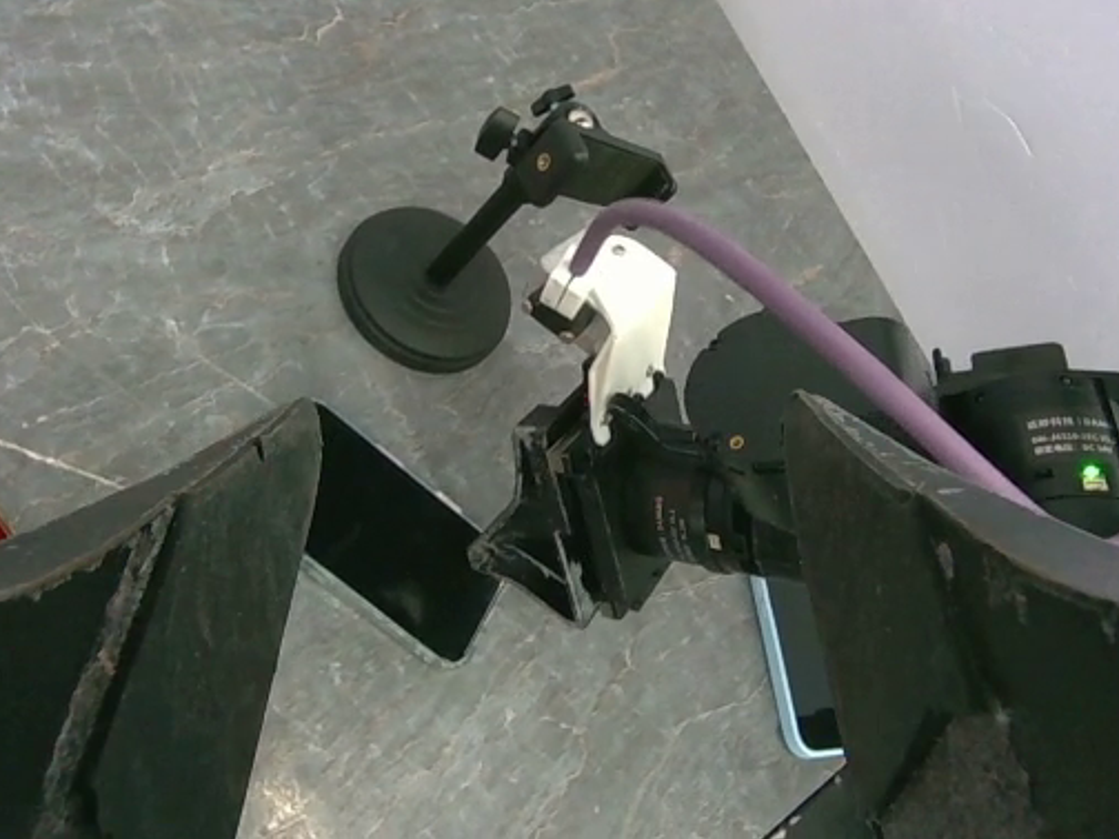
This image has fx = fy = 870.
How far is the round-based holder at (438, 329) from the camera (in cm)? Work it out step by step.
Physical size ~ 10.9 cm
Edges: (356, 229), (490, 352)
Apparent size = sqrt((490 - 356)**2 + (352 - 229)**2) = 182 px
Depth = focal length * physical size / apparent size = 870 * 10.9 / 182 = 52.1 cm
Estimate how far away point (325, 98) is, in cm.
57.6
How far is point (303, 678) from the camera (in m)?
0.399
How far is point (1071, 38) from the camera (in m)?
0.743
